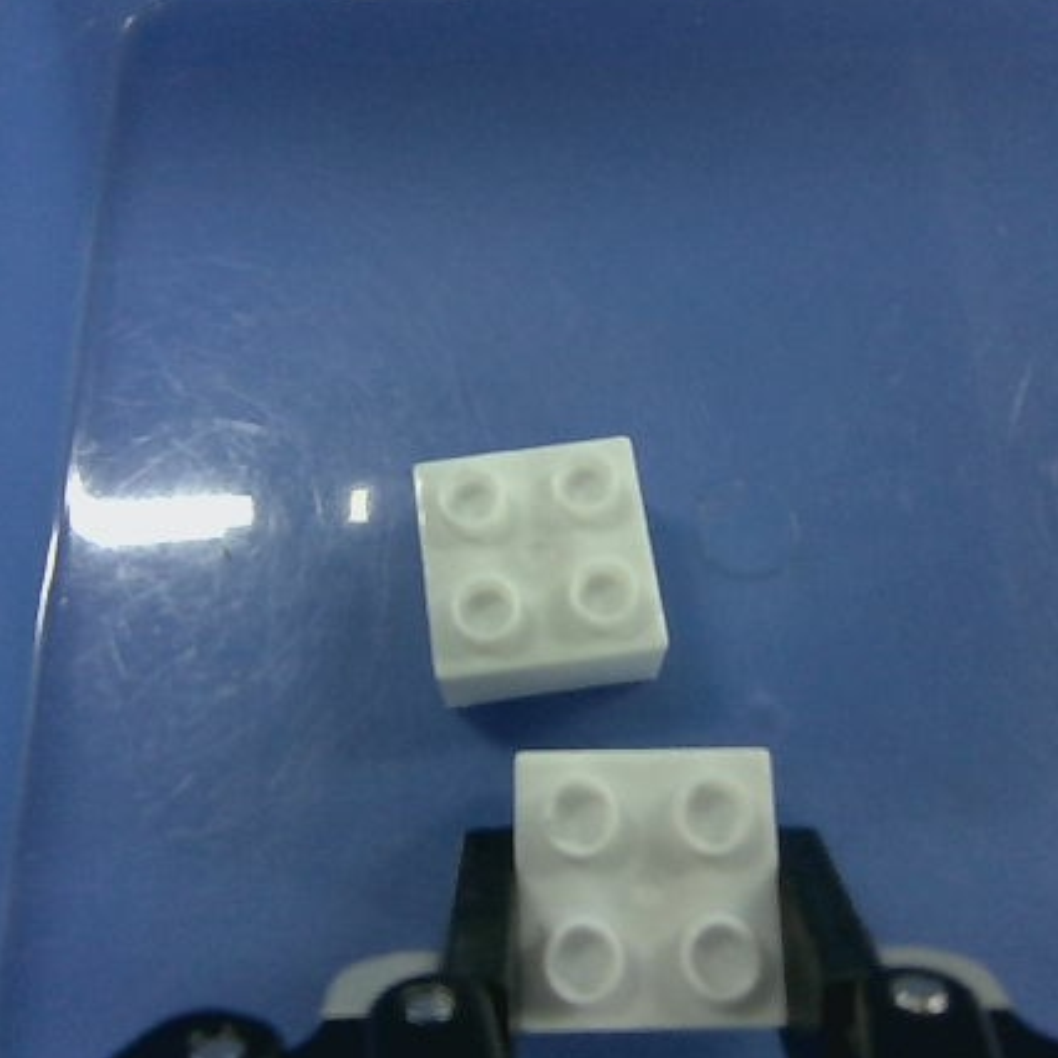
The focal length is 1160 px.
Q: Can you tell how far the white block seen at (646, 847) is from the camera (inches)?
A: Approx. 5.4 in.
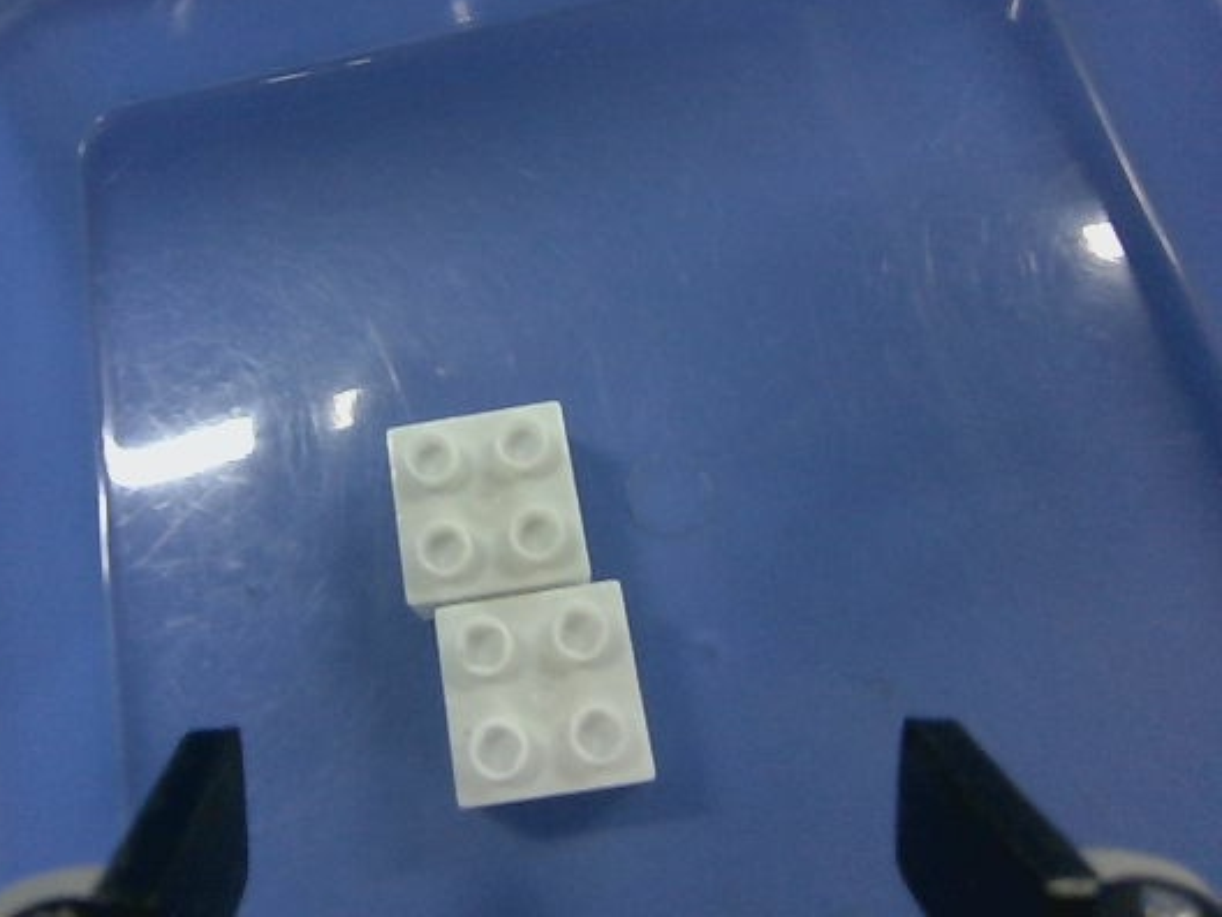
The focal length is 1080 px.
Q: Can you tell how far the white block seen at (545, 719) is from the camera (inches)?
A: Approx. 8.4 in.
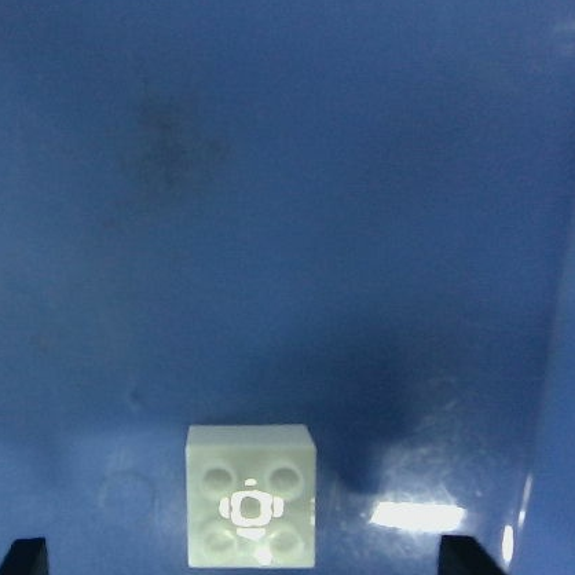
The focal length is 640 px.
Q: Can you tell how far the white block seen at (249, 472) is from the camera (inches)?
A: Approx. 6.1 in.
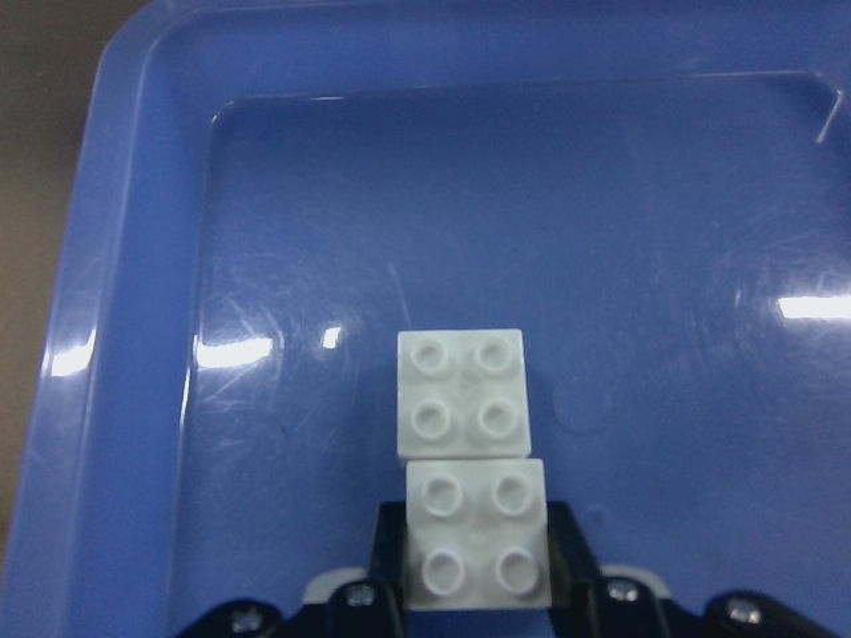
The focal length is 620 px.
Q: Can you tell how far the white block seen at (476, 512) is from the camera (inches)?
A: Approx. 5.4 in.
